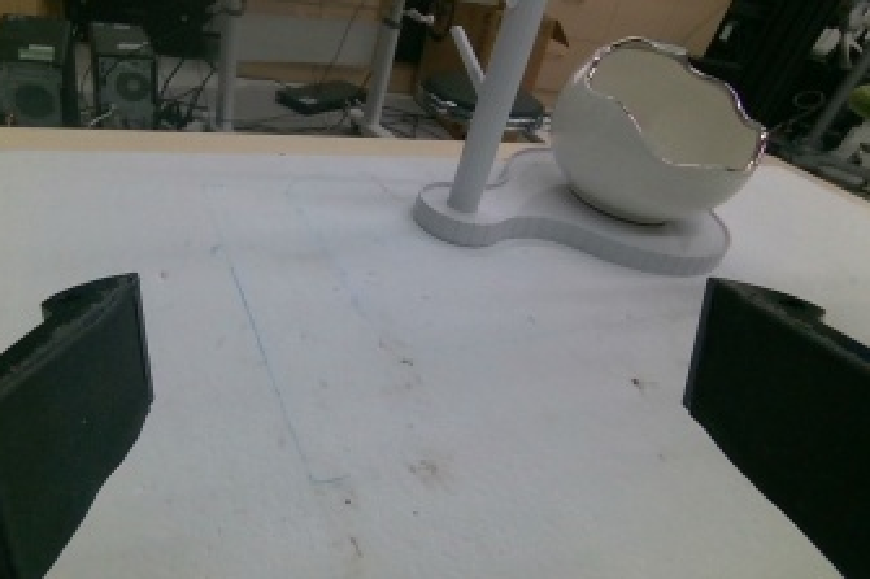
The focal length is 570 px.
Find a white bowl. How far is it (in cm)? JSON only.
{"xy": [686, 133], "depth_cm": 41.6}
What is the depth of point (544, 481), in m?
0.211
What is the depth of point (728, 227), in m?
0.458
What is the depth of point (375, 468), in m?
0.202
